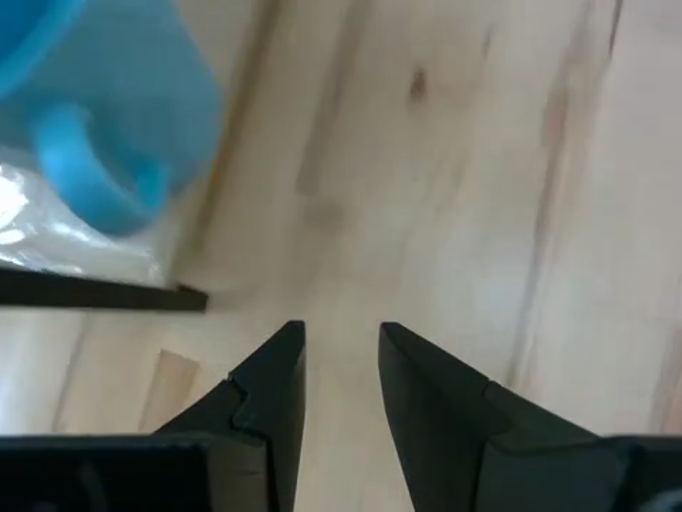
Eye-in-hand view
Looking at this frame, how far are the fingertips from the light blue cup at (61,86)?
9 cm
